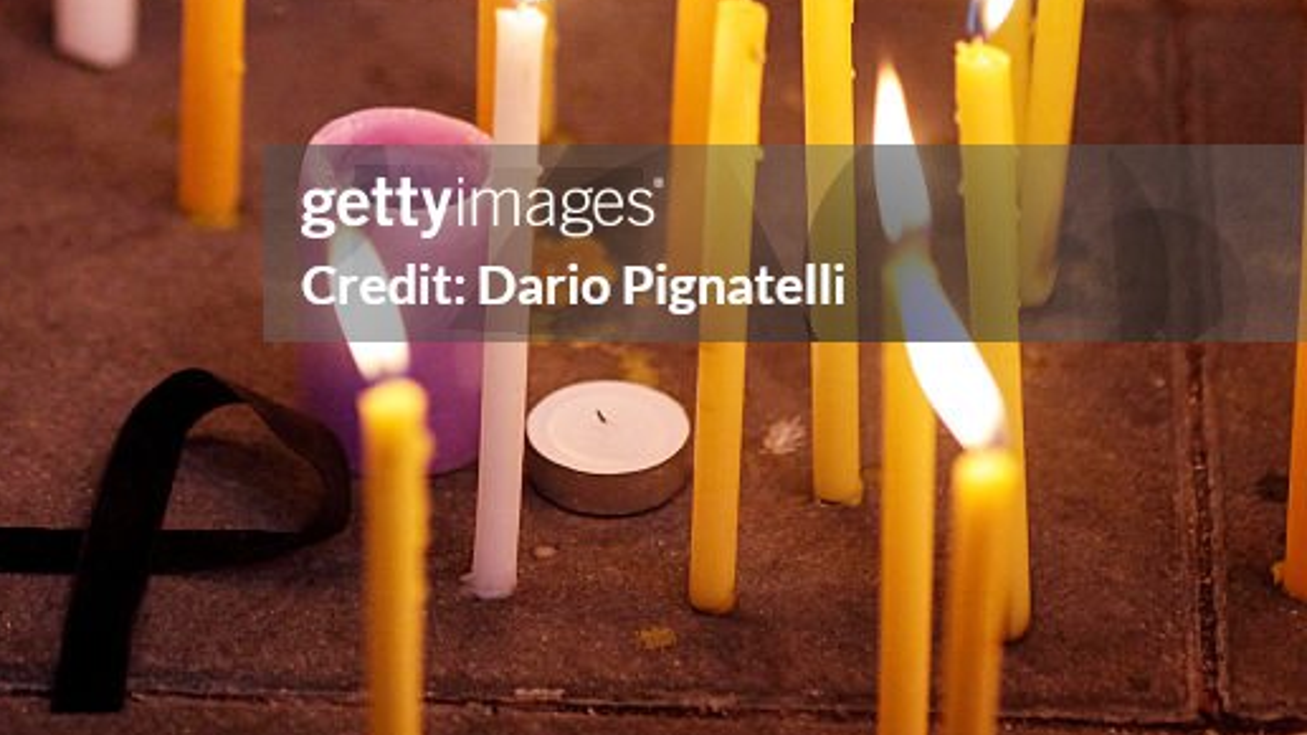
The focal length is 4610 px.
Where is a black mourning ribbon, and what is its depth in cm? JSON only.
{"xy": [130, 530], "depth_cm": 110.5}
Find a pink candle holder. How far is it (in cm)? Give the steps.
Pixel: (401, 252)
Opposite edges: (398, 105), (431, 470)
Size in pixels = sqrt((431 - 398)**2 + (470 - 105)**2) = 366 px
Real size ~ 9.0 cm
Distance from the camera = focal length * real size / size in pixels = 4610 * 9.0 / 366 = 113.4 cm
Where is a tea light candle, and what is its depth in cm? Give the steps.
Pixel: (609, 449)
Opposite edges: (528, 449), (685, 447)
Size in pixels = sqrt((685 - 528)**2 + (449 - 447)**2) = 157 px
Real size ~ 3.9 cm
Distance from the camera = focal length * real size / size in pixels = 4610 * 3.9 / 157 = 114.5 cm
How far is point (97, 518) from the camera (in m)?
1.11
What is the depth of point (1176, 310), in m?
1.17
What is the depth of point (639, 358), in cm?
117.5
